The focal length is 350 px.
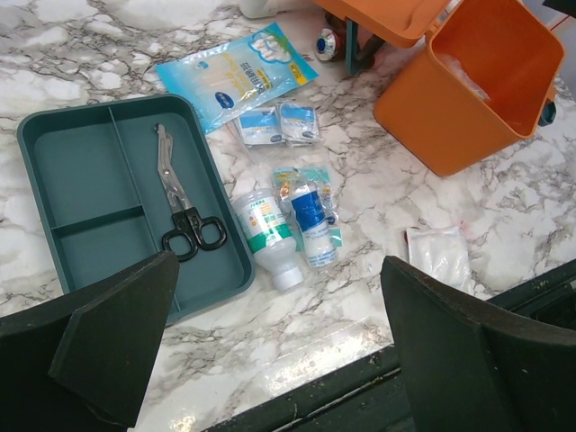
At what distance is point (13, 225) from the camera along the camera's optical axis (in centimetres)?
30.3

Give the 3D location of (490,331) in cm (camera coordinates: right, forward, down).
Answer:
(3.9, 6.9, 2.2)

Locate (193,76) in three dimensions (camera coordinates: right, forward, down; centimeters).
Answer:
(-11.1, 40.4, -16.6)

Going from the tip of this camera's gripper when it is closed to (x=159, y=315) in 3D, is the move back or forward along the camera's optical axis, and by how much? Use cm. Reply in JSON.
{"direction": "back", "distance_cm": 1.8}

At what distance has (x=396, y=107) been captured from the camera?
446mm

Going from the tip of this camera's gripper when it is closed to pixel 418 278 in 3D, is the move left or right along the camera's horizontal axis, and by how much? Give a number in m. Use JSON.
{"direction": "right", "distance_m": 0.047}

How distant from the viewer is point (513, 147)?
572mm

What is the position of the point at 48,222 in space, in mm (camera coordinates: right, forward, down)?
(-201, 290, 2)

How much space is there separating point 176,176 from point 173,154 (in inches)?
1.02

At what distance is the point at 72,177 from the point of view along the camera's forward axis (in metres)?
0.329

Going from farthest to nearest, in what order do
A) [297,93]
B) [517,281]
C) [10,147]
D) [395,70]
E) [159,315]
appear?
[395,70] > [517,281] > [297,93] > [10,147] > [159,315]

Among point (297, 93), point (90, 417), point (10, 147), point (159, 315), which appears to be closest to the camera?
point (90, 417)

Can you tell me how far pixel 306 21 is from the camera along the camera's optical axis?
49.1 cm

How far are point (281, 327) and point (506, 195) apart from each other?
0.407m

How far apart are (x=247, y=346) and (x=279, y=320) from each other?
4.0 centimetres

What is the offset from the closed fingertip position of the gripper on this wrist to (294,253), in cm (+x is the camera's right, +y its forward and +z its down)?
(1.1, 20.5, 1.4)

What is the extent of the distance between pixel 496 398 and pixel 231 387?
30.1cm

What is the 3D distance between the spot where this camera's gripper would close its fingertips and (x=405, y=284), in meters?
0.056

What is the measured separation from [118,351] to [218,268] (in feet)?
0.822

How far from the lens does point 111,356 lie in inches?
3.81

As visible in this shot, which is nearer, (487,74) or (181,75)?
(181,75)

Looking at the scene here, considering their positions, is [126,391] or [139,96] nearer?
[126,391]

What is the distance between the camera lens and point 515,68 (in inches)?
20.40

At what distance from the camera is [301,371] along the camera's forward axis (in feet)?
1.152

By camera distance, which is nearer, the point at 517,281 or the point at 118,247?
the point at 118,247

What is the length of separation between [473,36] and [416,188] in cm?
26.1

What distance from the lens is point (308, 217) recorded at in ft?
1.176
